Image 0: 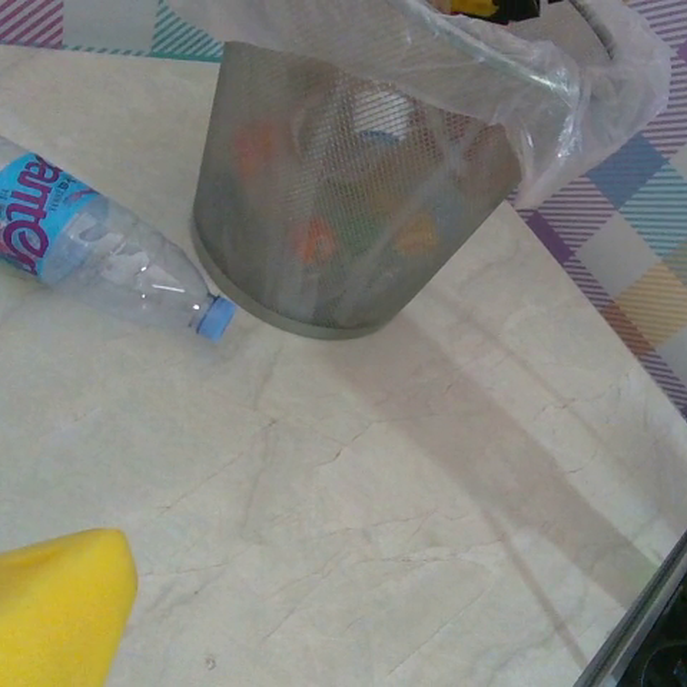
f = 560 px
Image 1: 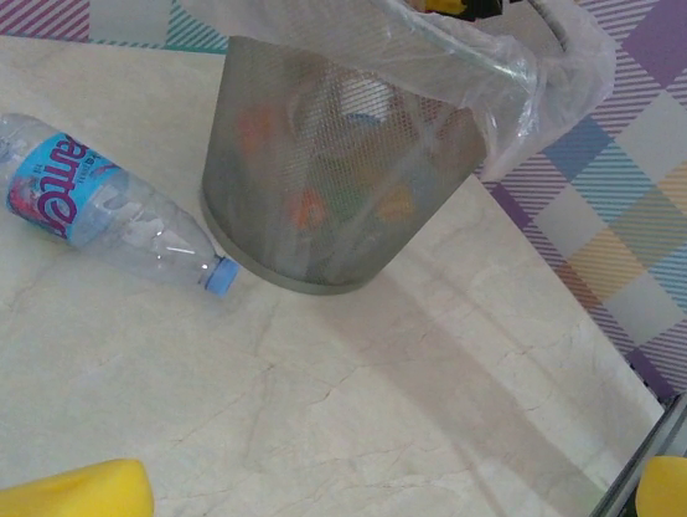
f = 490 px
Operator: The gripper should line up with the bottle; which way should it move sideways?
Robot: left
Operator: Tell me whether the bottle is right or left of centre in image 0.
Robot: left
